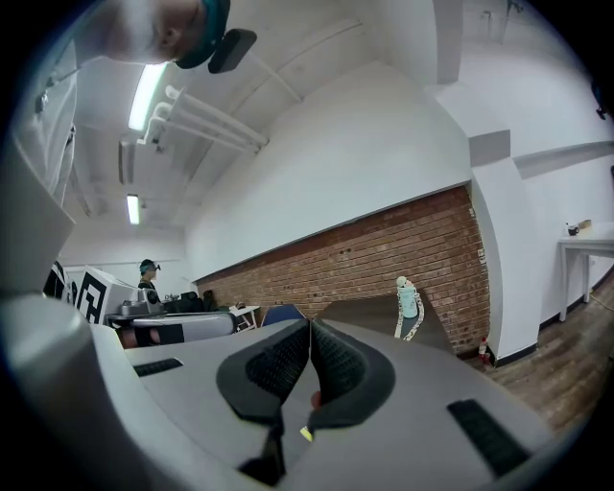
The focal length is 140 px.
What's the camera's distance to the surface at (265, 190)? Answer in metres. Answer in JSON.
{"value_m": 1.78}
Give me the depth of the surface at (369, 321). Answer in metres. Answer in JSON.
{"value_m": 0.81}
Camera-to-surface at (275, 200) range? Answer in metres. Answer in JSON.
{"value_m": 1.68}
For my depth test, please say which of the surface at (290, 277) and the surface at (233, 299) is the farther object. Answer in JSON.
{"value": "surface at (233, 299)"}
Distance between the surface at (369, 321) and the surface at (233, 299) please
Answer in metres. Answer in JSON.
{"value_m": 2.68}
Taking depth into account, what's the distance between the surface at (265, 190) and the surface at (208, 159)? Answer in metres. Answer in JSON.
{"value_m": 1.51}
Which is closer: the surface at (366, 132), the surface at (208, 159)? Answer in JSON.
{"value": "surface at (366, 132)"}
